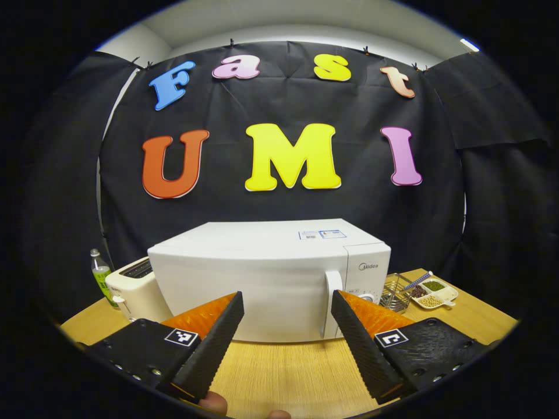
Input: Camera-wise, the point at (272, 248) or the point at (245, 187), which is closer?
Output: point at (272, 248)
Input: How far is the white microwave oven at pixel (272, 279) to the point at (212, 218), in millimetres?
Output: 479
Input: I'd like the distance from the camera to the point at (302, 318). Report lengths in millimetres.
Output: 270
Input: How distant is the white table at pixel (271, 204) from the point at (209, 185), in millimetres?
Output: No white table visible
